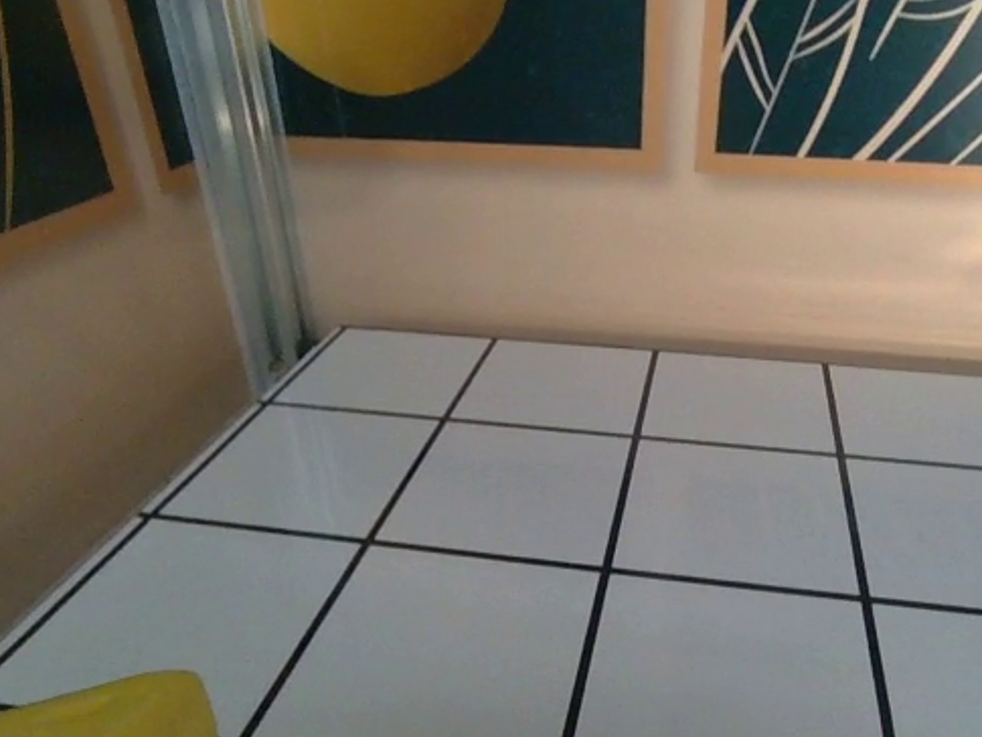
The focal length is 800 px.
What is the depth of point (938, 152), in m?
0.430
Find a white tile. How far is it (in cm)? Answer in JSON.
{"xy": [729, 701], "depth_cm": 26.3}
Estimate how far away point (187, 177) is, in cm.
44.6
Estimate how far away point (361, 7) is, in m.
0.439
